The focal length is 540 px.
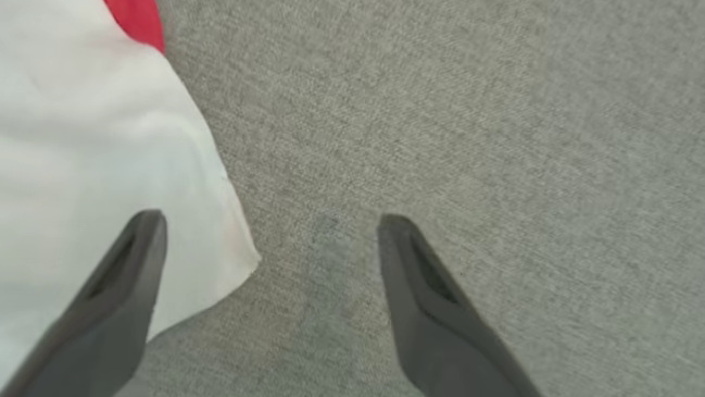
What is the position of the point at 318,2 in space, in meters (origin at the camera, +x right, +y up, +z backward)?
(-0.009, 0.051, -0.139)

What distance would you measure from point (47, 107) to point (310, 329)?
0.288ft

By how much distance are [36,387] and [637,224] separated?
162mm

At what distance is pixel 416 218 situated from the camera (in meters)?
0.150

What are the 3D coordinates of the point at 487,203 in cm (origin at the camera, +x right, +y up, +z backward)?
(3.6, -0.1, -15.5)

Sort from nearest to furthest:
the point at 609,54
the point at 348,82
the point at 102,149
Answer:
the point at 102,149
the point at 348,82
the point at 609,54

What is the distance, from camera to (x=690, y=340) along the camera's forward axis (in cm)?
17.8

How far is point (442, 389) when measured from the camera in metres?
0.083

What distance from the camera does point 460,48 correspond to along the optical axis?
0.150 metres

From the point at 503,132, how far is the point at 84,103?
0.110 meters

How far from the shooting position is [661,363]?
176mm

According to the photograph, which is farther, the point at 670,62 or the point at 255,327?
the point at 670,62

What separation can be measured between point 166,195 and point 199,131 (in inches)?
0.71

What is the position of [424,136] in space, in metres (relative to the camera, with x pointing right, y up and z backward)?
(0.019, 0.017, -0.149)

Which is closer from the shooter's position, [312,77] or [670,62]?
[312,77]

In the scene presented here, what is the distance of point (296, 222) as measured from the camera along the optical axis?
0.141 m

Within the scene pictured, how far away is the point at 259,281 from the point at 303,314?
1.5cm

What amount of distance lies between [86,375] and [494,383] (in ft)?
0.179

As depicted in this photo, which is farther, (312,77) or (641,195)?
(641,195)

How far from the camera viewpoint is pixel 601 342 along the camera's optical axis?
16.9 centimetres

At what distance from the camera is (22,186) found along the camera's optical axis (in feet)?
0.387

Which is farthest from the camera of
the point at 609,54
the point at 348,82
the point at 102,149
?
the point at 609,54

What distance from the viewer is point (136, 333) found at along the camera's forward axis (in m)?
0.083
